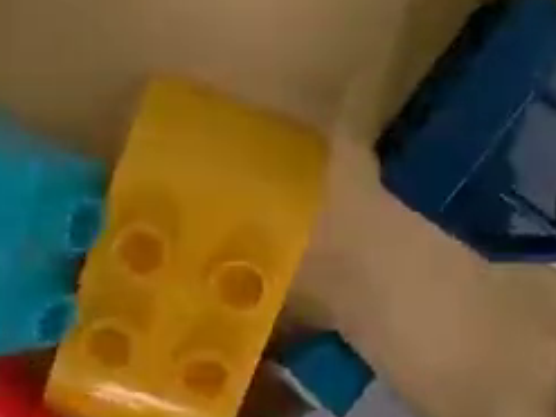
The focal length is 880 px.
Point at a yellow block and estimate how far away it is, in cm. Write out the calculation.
Position in the image: (217, 183)
Edges: (99, 239), (283, 301)
Size in pixels = sqrt((283 - 99)^2 + (301 - 239)^2) = 194 px
Actual size ≈ 3.1 cm
Distance from the camera = focal length * actual size / size in pixels = 880 * 3.1 / 194 = 14.1 cm
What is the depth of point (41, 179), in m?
0.126
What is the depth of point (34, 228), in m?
0.130
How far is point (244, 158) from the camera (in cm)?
13.8
